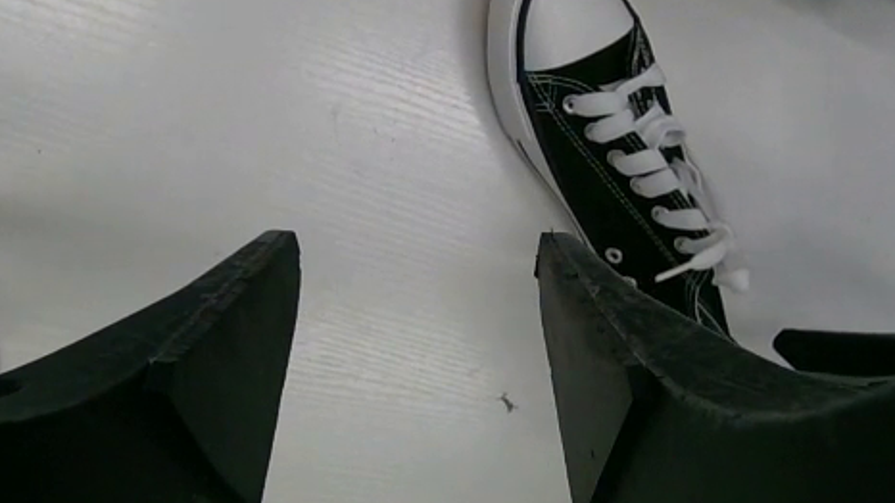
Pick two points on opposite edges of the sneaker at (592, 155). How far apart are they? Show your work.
Actual span ≈ 7.1 cm
Edges: (542, 178), (677, 119)
Span in the image = √((677 - 542)² + (178 - 119)²) = 147 px
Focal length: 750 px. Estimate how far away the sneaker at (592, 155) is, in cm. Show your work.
Distance from the camera = focal length × actual span / span in the image = 750 × 7.1 / 147 = 36.2 cm
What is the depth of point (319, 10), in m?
0.344
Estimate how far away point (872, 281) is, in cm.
51.7
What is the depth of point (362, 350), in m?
0.369
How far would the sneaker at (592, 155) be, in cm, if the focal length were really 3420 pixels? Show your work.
Distance from the camera = focal length × actual span / span in the image = 3420 × 7.1 / 147 = 165.2 cm
